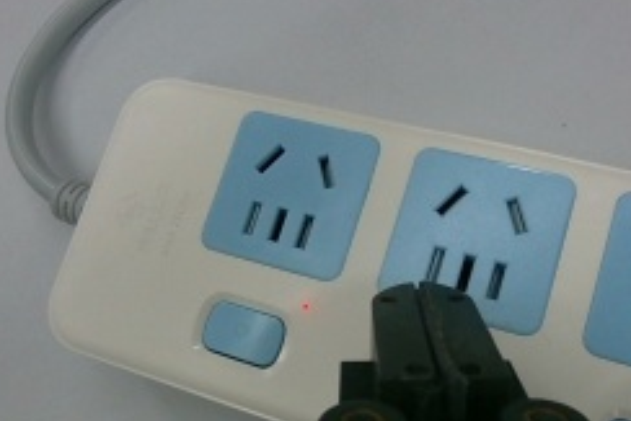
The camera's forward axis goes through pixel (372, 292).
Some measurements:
Operator: Compute the position of the blue switch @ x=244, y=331 relative to the camera in cm. Axis convention: x right, y down, z forward.
Robot: [-2.8, 0.8, 12.1]
